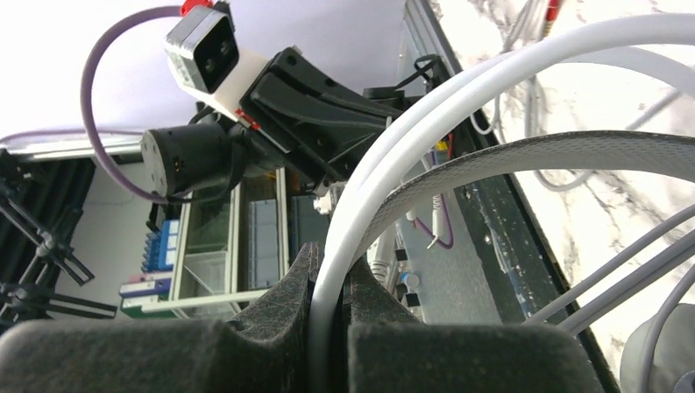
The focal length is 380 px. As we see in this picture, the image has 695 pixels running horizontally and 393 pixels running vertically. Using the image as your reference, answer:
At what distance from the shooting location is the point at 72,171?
302.6 centimetres

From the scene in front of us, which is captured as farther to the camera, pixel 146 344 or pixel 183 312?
pixel 183 312

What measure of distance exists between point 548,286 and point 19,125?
98.5 centimetres

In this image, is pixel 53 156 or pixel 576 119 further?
pixel 53 156

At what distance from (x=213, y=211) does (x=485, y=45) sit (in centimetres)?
235.7

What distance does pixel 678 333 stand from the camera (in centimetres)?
21.7

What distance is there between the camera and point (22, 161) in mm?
825

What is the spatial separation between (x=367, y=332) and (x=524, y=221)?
39.2 cm

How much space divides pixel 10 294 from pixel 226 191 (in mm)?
713

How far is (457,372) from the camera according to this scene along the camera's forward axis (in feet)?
0.100

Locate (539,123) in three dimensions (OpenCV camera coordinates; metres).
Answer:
(0.172, -0.065, 0.338)

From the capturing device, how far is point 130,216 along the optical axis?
2.821m

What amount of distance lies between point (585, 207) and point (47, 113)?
3.070ft

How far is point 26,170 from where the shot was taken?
82.8cm

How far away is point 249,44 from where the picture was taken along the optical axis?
0.726 m

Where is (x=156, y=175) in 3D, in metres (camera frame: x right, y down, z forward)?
(-0.159, -0.018, 0.318)

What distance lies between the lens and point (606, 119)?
0.259 metres

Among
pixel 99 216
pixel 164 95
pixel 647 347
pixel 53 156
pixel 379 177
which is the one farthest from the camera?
pixel 99 216

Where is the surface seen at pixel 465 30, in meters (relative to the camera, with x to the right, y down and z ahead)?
(0.147, -0.206, 0.469)

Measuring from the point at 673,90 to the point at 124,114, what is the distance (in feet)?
2.861

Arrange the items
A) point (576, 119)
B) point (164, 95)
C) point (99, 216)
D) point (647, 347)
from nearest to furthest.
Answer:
point (647, 347) < point (576, 119) < point (164, 95) < point (99, 216)

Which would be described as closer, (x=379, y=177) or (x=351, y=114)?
(x=379, y=177)

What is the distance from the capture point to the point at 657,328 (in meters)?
0.222
